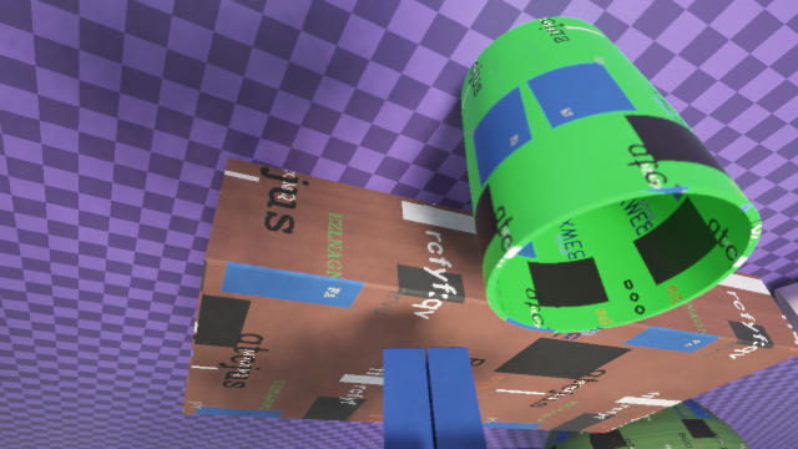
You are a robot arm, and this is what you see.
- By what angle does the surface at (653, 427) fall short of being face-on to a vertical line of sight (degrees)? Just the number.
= 66
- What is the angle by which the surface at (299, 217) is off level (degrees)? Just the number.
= 90
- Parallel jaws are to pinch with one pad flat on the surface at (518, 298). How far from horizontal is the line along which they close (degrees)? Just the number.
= 2
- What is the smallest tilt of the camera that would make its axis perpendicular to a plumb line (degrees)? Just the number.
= 39
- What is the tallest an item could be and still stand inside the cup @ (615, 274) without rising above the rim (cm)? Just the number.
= 6
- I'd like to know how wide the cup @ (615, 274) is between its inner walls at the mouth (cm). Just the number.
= 5
